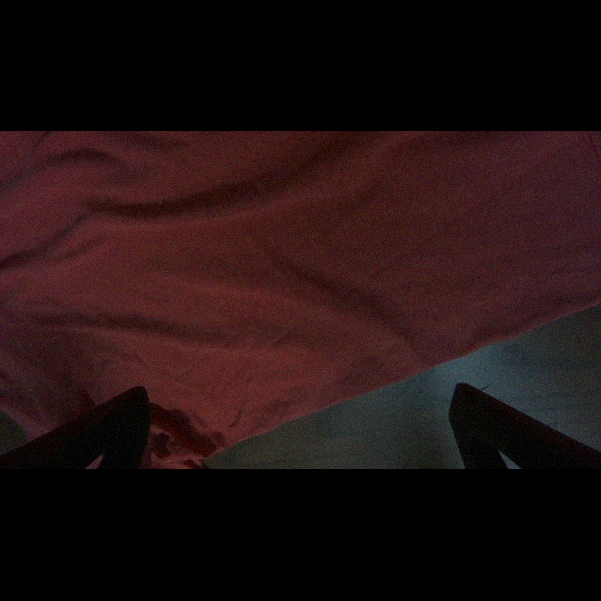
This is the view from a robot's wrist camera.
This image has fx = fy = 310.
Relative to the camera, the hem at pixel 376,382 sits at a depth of 241 mm.
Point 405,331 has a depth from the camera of 212 mm.
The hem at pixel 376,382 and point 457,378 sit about 59 mm from each other.
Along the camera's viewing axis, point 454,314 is 197 mm out.
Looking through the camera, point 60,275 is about 263 mm away.
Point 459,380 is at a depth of 223 mm.
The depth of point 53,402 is 374 mm.
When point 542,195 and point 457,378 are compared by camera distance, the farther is point 457,378.
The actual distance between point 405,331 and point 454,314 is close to 34 mm.
